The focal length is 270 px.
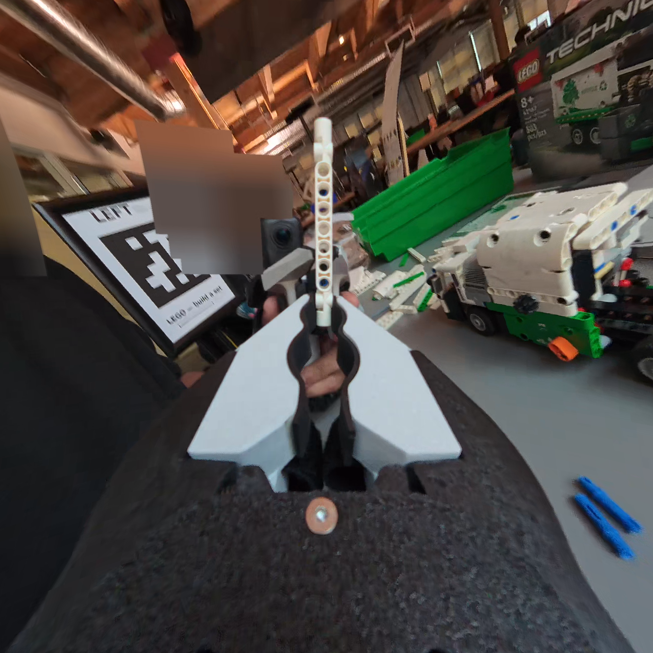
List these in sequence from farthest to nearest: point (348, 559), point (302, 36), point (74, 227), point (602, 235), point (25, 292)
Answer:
point (302, 36) → point (74, 227) → point (25, 292) → point (602, 235) → point (348, 559)

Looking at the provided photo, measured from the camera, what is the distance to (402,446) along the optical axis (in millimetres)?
65

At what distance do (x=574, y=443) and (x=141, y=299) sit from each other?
0.598m

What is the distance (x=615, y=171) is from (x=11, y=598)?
69.1cm

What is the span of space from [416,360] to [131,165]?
5125 millimetres

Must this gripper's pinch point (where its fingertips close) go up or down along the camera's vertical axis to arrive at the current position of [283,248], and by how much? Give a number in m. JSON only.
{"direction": "up", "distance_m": 0.067}

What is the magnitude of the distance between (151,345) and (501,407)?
39.0cm

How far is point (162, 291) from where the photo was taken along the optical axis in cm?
53.3

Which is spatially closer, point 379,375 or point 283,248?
point 379,375

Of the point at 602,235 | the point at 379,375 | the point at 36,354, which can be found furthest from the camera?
the point at 36,354

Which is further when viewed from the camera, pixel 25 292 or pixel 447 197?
pixel 447 197

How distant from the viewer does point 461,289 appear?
23.7 centimetres

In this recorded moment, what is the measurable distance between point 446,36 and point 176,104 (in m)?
4.967

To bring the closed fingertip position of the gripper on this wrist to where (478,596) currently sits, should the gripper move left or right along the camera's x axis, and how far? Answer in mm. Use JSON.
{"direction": "right", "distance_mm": 23}

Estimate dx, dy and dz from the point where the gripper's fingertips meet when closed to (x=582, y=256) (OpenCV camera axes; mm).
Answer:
(147, -25, 4)

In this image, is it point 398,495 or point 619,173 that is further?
point 619,173

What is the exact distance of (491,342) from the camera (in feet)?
0.794

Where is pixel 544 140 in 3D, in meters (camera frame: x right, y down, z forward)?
(0.338, -0.288, 0.424)

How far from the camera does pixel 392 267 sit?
520 millimetres

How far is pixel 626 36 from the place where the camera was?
294 millimetres

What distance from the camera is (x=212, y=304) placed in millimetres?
615

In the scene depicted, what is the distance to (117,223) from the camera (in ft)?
1.631

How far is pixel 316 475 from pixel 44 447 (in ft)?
0.629

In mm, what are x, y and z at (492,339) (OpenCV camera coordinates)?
(148, 12, 244)

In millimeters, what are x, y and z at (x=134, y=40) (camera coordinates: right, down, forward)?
(-2020, -3004, 2883)

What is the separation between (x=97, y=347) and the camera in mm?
267

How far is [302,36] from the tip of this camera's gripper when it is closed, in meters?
4.536
